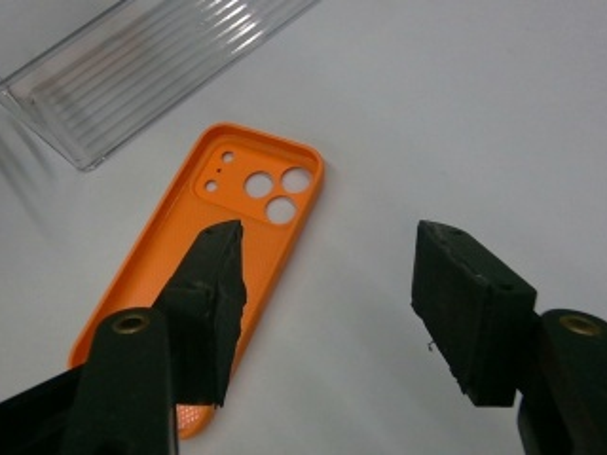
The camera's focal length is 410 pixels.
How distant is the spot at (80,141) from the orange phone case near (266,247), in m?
0.146 m
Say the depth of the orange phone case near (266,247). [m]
0.210 m
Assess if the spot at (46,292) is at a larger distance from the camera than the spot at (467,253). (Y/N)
Y
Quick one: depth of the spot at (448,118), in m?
0.230 m
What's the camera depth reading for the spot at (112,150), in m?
0.251 m
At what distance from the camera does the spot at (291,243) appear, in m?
0.204 m
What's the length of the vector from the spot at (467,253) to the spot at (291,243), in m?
0.132 m
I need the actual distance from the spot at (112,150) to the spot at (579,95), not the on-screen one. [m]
0.270 m
